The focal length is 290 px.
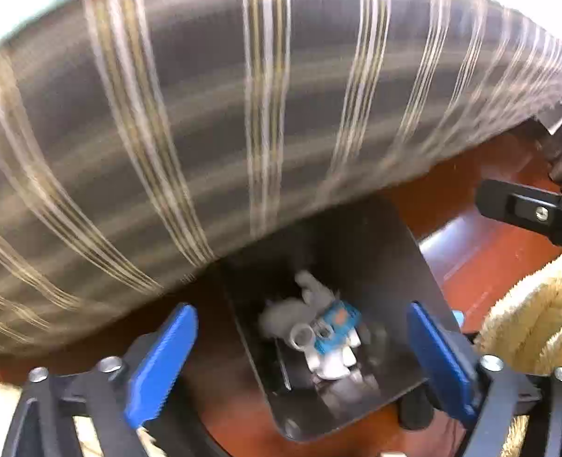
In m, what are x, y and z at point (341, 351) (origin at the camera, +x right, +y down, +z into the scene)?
(0.086, 0.180, 0.386)

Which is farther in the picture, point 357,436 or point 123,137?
point 357,436

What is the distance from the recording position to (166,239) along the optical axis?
124mm

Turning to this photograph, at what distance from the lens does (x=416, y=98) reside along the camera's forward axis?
123 mm

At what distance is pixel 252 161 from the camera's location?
0.111m

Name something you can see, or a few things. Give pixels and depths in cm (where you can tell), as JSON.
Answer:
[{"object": "black bin", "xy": [372, 253]}, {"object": "dark plaid cover", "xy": [209, 113], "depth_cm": 8.3}, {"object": "cream shaggy rug", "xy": [535, 323]}]

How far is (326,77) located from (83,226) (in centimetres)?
10.5

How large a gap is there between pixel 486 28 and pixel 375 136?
0.100 metres

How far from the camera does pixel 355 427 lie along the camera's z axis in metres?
0.404

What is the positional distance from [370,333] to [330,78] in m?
0.390

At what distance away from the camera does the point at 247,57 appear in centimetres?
7.4

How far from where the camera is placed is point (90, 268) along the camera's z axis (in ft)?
0.361

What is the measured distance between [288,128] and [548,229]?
0.390 feet

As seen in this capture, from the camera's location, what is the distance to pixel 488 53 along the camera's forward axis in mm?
117

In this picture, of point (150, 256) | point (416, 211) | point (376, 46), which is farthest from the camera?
point (416, 211)

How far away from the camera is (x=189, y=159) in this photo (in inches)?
3.71

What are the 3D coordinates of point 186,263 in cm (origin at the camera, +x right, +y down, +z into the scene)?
(-5.4, 2.0, 15.7)

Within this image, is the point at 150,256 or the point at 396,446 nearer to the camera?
the point at 150,256
